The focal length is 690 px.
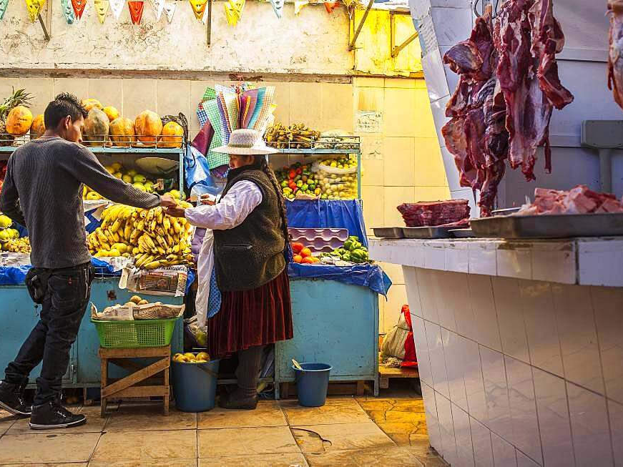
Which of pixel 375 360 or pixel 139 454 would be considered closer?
pixel 139 454

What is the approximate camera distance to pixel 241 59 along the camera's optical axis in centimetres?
709

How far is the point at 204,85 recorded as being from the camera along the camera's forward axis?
7026 millimetres

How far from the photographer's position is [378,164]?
731 centimetres

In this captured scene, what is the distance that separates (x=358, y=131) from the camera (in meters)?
7.24

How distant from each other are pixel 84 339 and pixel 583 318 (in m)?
4.22

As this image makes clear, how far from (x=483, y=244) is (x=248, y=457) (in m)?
2.42

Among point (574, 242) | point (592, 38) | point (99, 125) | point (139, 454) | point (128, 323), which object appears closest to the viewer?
point (574, 242)

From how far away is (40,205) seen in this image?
460cm

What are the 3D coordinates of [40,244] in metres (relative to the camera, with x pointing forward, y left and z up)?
(4.64, 1.85, -0.08)

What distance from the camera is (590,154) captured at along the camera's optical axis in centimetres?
318

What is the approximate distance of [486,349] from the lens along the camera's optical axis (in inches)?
124

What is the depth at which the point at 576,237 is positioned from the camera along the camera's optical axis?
1839 mm

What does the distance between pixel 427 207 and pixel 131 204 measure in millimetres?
2233

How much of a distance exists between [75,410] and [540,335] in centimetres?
389

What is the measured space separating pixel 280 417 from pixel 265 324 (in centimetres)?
71

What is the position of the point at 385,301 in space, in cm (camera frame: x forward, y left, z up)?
(728, -79, -72)

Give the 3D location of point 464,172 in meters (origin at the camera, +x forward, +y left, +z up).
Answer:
(3.35, -0.74, 0.30)

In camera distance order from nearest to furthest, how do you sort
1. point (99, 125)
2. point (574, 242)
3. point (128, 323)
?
point (574, 242) → point (128, 323) → point (99, 125)

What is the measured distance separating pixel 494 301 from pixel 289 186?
4078 millimetres

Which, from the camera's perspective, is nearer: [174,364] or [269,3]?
[174,364]

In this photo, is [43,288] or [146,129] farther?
[146,129]

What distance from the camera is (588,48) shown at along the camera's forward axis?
316cm
